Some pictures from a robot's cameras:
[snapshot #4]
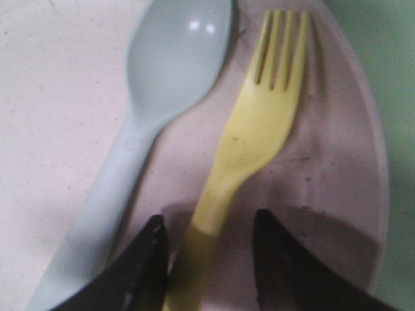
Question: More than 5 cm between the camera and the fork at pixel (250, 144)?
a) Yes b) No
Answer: a)

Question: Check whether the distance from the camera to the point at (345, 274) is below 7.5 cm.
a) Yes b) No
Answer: b)

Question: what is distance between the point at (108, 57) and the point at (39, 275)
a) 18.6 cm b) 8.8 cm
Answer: b)

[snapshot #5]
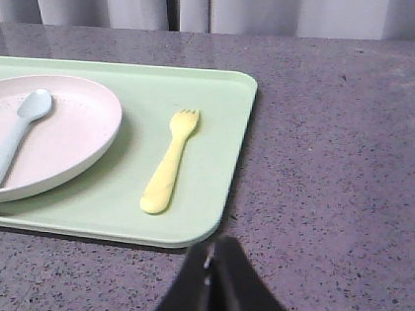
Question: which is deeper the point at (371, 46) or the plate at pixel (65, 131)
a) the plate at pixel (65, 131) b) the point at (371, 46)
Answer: b)

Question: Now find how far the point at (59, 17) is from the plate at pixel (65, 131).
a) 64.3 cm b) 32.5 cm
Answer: b)

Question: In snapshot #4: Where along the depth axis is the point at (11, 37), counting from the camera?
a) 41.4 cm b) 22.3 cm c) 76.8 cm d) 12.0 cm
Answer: d)

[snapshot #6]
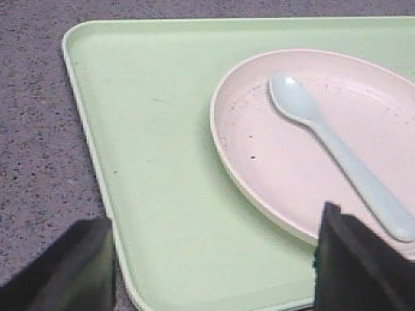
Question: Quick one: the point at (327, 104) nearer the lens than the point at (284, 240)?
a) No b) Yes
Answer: a)

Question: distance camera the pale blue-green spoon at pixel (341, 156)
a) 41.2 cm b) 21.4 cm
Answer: a)

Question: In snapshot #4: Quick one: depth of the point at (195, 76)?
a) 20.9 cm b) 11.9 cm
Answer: b)

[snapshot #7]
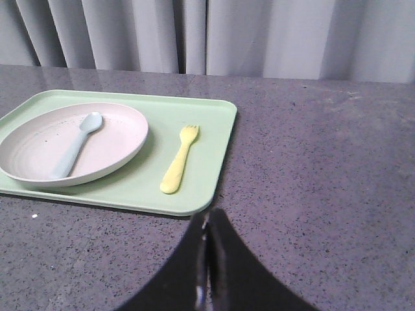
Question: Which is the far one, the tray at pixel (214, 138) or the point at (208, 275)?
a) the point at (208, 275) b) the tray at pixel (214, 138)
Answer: b)

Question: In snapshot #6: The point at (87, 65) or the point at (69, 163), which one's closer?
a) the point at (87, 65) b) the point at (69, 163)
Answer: b)

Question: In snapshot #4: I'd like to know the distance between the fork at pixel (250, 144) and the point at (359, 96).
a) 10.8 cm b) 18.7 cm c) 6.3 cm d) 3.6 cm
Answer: d)

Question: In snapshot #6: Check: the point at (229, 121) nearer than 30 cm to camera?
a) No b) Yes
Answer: a)

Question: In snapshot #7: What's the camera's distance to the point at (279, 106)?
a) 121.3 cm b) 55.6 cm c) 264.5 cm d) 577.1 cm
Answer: b)

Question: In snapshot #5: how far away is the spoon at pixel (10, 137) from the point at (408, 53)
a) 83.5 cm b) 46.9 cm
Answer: b)

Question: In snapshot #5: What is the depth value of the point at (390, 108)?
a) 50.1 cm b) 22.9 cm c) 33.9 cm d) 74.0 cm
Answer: a)

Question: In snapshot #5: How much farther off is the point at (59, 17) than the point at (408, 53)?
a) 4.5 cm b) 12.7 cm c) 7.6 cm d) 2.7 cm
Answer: b)

